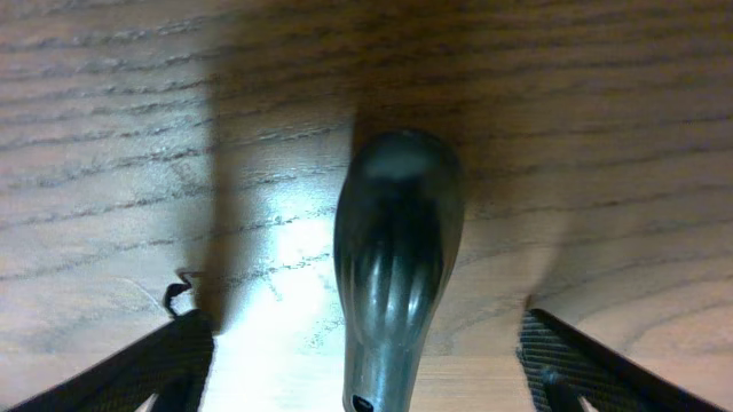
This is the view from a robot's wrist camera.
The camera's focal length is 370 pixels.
Operator: Looking at this photo, is the point at (64, 285) or the point at (527, 71) farther from where the picture was taken?
Robot: point at (64, 285)
Operator: Judging from the image, how far is the point at (565, 232) from the point at (64, 285)? (Unit: metres) No need to be exact. Just the number.
Robot: 0.12
Operator: Estimate how far from the lens the point at (81, 120) is. (Unit: metres) No need to be exact. Just the number.
Robot: 0.07
Operator: Quick one: depth of the point at (565, 232)? (Unit: metres) No need to be exact. Just the number.
Robot: 0.08
Operator: the depth at the point at (111, 222)? (Unit: metres) No need to be exact. Just the number.
Robot: 0.08
Operator: Tell me the distance between the camera and the point at (174, 362). (Unit: metres) No need to be exact. Just the number.
Robot: 0.08
